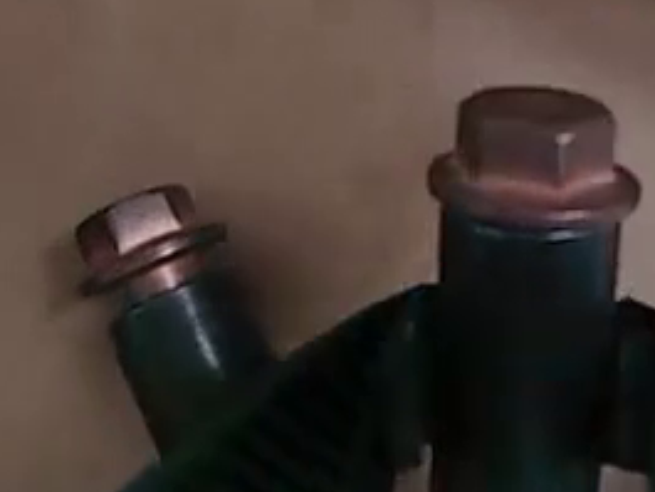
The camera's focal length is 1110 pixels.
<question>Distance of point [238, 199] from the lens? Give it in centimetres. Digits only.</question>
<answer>16.7</answer>
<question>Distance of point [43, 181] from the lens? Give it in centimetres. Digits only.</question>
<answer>17.0</answer>
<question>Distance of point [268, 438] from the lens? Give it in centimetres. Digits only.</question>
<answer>10.4</answer>
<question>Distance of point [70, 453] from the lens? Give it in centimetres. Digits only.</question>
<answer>16.9</answer>
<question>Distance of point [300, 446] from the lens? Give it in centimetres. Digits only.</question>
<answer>10.2</answer>
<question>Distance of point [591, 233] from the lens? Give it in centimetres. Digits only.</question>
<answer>10.6</answer>
